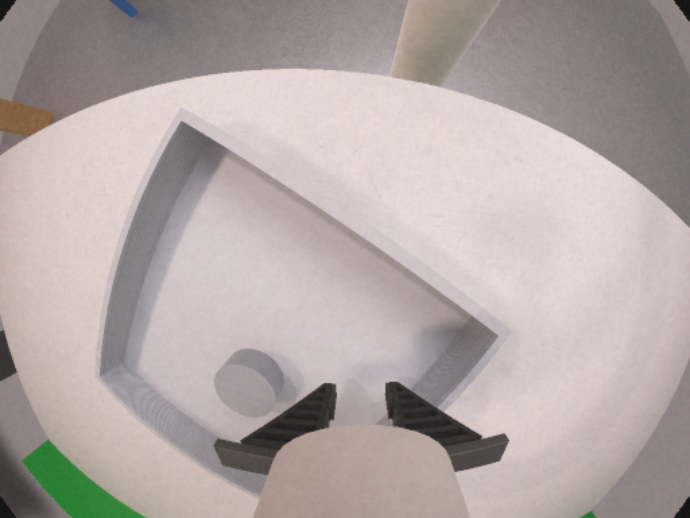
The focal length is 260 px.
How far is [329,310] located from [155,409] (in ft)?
0.628

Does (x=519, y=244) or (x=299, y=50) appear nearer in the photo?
(x=519, y=244)

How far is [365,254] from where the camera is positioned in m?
0.159

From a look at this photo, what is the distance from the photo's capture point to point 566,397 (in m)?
0.175

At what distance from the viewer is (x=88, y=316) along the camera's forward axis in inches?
7.02

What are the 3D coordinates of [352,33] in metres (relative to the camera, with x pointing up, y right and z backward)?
(0.910, 0.030, -0.771)

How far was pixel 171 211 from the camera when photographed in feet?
0.518

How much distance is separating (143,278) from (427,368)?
22.8cm

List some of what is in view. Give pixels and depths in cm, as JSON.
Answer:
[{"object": "cylinder", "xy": [249, 382], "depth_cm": 14.8}, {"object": "tray", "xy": [270, 294], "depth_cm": 16.4}]

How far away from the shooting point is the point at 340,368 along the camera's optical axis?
170 mm

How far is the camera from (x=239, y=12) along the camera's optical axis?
75.4 cm

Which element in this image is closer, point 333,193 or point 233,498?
point 333,193

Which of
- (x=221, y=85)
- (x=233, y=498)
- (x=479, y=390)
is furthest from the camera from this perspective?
(x=233, y=498)

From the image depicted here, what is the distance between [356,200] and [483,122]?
10.8cm

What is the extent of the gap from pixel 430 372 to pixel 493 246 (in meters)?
0.098

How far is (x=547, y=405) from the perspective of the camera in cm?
17.6

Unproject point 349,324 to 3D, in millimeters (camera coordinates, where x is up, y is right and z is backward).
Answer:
(-42, 3, -165)

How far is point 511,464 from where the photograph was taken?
189 millimetres
